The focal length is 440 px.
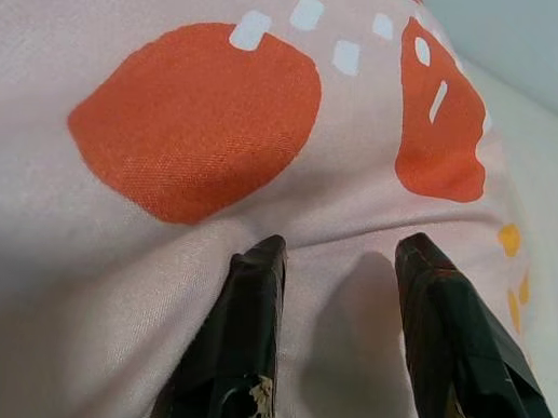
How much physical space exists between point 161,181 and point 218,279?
0.02m

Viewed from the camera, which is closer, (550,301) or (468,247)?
(468,247)

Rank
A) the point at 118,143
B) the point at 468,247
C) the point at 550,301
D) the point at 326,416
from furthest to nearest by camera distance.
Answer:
1. the point at 550,301
2. the point at 468,247
3. the point at 326,416
4. the point at 118,143

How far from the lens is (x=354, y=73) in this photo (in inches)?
4.46

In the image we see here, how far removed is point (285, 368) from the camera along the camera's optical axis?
0.328 ft

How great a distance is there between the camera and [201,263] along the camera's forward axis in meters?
0.08

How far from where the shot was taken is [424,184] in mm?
135

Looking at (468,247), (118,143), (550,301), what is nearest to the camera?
(118,143)

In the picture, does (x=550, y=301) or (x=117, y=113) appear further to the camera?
(x=550, y=301)

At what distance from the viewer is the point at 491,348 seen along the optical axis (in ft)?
0.23

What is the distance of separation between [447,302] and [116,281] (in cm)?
5.7

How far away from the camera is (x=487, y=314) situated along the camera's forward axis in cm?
7.8

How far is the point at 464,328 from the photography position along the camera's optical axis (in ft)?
0.23

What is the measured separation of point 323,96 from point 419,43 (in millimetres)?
63

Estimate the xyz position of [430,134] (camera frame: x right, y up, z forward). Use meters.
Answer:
(0.048, 0.024, 0.138)

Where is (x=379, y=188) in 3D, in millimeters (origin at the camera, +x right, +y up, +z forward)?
(28, 6, 121)

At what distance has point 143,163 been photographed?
0.240 ft

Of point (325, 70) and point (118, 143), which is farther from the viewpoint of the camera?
point (325, 70)

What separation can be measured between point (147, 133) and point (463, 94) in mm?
124

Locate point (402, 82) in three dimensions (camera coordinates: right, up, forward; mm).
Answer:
(37, 38, 129)

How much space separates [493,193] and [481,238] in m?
0.02

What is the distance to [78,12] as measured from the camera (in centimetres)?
7.5

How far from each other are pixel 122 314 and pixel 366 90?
0.268 feet
